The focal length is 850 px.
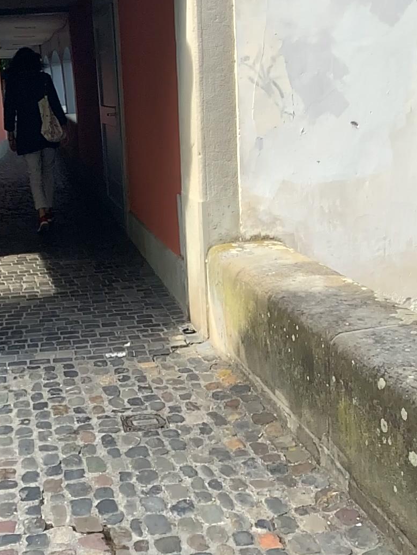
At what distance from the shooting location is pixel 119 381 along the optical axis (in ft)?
13.9

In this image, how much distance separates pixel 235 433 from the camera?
11.9 ft

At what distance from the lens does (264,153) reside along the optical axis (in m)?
4.65

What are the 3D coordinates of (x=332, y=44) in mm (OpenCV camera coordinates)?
(645, -1216, 4599)

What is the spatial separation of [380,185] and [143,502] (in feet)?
8.19

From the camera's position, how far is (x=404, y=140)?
4816mm

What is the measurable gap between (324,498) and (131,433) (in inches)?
37.0

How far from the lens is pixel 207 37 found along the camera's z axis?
4.48 m

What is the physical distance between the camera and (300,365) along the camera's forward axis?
3434mm

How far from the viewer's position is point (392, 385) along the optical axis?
8.72ft

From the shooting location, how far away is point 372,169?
480 cm

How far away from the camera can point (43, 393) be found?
408 centimetres

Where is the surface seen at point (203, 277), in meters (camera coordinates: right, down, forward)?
(-0.03, 0.00, 4.67)

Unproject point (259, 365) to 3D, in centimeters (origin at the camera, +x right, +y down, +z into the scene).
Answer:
(23, 40, 391)
